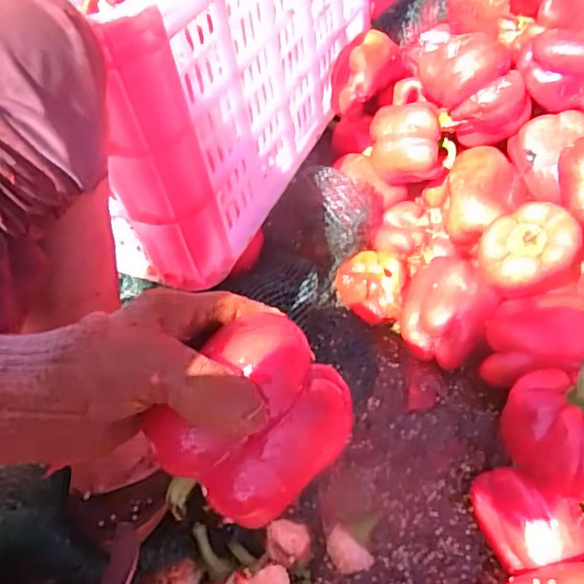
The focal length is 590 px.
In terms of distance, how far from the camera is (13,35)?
31.2 cm

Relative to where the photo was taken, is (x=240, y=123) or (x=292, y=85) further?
(x=292, y=85)

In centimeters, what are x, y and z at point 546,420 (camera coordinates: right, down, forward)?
(21.2, 10.6, 48.4)

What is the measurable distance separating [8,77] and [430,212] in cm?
47.5

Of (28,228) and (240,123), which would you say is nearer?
(28,228)

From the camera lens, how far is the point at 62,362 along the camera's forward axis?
10.38 inches

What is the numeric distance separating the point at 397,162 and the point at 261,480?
0.457 m

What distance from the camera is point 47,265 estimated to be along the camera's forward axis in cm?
38.5

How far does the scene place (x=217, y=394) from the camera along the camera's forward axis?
0.865ft

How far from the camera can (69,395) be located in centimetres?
26.2

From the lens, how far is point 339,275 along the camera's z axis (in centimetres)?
67.6

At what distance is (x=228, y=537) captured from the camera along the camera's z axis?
0.562 metres

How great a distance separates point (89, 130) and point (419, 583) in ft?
1.565

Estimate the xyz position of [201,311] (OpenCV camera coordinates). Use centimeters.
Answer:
(-4.7, 1.0, 31.5)

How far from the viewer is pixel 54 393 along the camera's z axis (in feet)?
0.859

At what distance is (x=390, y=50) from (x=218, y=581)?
23.27 inches

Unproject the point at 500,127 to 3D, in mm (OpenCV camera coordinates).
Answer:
(222, -174, 599)

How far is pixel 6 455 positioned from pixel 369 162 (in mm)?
516

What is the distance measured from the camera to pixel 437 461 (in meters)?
0.598

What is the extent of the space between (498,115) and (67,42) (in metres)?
0.430

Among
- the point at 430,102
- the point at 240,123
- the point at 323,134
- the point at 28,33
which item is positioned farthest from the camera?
the point at 323,134

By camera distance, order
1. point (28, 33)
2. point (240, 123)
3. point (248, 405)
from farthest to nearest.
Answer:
point (240, 123) > point (28, 33) > point (248, 405)

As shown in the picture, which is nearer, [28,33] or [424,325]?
[28,33]
